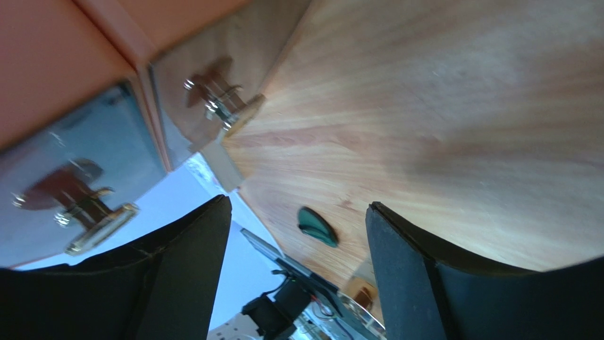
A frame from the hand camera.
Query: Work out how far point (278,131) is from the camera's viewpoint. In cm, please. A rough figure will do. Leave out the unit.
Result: 23
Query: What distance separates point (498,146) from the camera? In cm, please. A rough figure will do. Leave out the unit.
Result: 10
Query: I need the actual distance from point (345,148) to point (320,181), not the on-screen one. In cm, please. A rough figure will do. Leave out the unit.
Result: 6
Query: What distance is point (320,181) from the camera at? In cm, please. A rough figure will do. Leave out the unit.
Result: 23
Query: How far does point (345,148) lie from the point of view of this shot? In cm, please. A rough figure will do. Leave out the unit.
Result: 17
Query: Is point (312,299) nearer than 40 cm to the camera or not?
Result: no
